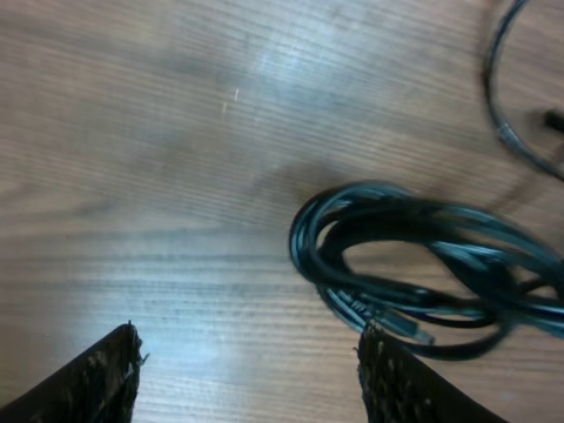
Checking: how far is the surface at [243, 302] from the surface at [384, 299]? Roughly is fine. Don't use digits. -> Ninety-one millimetres.
How far into the scene is the surface at [463, 28], counting from the camera? Roughly is fine. Don't use digits. -> Two hundred twenty-five millimetres.
Can you tell how far the surface at [243, 302] is from the camera? Roughly is fine. Don't use digits. -> Two hundred fifty-eight millimetres.
Could you estimate how far the surface at [414, 200] is from the camera? Roughly is fine. Don't use digits. -> Two hundred fifty millimetres.
Looking at this photo, would you say the surface at [417, 404] is nearer to the camera than the surface at [384, 299]? -> Yep.
